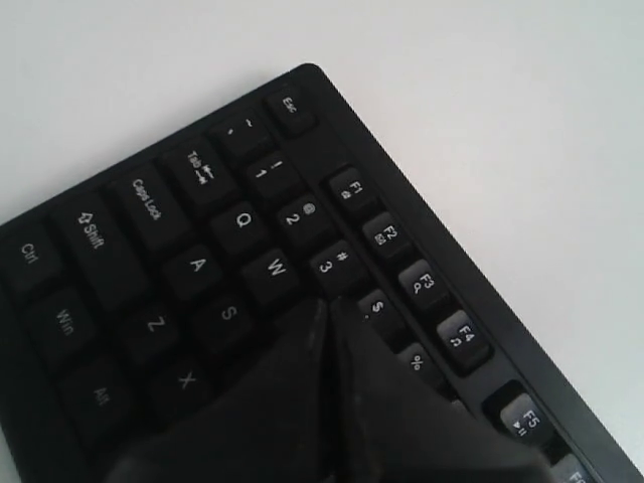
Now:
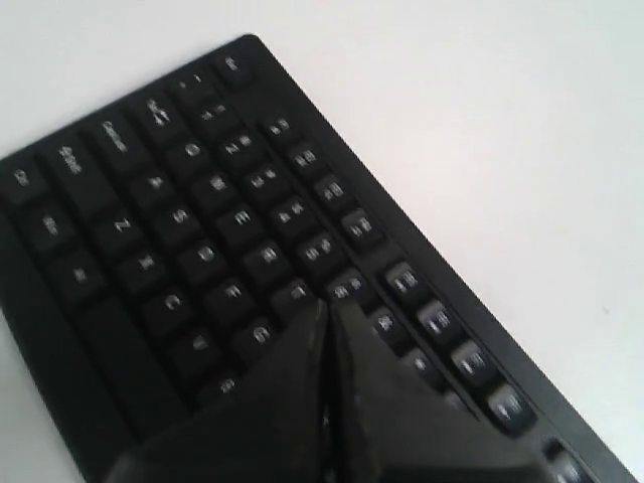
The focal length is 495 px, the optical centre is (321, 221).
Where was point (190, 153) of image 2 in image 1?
[241, 223]
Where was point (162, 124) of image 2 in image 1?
[205, 182]
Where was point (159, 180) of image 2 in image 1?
[201, 258]
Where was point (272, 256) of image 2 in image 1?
hidden
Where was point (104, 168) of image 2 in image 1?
[132, 240]
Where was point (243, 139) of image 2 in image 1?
[305, 203]
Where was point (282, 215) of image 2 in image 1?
hidden
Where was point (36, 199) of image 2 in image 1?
[47, 282]
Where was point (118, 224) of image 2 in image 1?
[150, 318]
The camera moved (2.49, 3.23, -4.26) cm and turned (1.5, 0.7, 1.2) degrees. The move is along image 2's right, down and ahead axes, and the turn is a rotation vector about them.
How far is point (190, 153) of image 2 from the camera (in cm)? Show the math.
Same point in image 1: (241, 223)
Lens distortion: small
With the camera's turn undone = (241, 223) rotated by (-1.5, -0.7, -1.2) degrees = (235, 238)
Parallax in y = 238 − 153 = 85 px
Pixels from centre = 238 − 221 = 17 px
Depth = (focal length × move down − pixels from centre × move ahead) / parallax = (495 × 3.23 − 17 × (-4.26)) / 85 = (1598.85 − (-72.42)) / 85 = 1671.27 / 85 = 19.7 cm
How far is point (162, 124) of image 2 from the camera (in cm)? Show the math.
Same point in image 1: (205, 182)
Lens distortion: small
With the camera's turn undone = (205, 182) rotated by (-1.5, -0.7, -1.2) degrees = (198, 197)
Parallax in y = 197 − 124 = 73 px
Pixels from centre = 197 − 221 = -24 px
Depth = (focal length × move down − pixels from centre × move ahead) / parallax = (495 × 3.23 − (-24) × (-4.26)) / 73 = (1598.85 − 102.24) / 73 = 1496.61 / 73 = 20.5 cm
